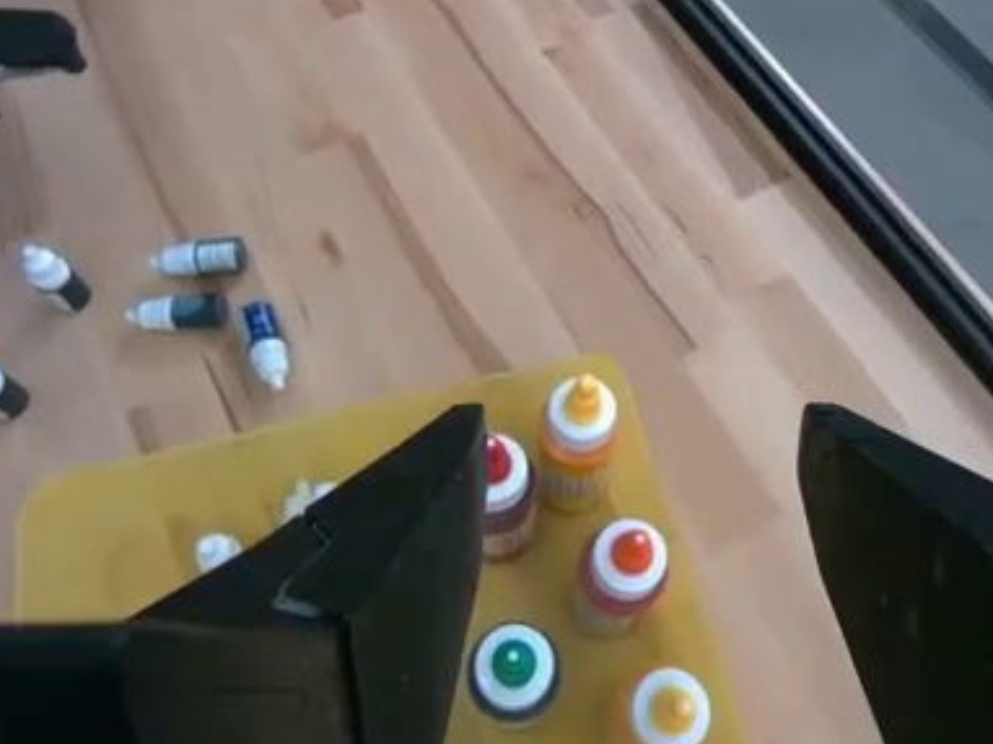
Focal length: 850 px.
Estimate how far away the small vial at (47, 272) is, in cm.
43.0
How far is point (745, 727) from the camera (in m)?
0.37
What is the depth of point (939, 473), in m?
0.09
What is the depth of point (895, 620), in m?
0.09
